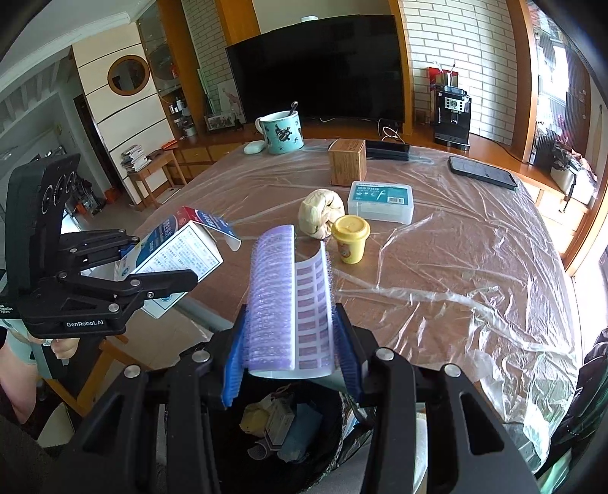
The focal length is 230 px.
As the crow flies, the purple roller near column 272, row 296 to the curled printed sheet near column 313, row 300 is 0.018m.
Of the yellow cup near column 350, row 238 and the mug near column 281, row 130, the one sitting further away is the mug.
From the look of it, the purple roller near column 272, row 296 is 0.098m from the camera.
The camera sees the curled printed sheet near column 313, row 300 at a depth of 0.100m.
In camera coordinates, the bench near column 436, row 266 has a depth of 0.207m.
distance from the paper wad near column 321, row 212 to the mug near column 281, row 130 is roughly 0.294m
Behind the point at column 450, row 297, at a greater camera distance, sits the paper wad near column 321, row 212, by 0.057m.
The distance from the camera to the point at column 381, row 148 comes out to 0.375m.
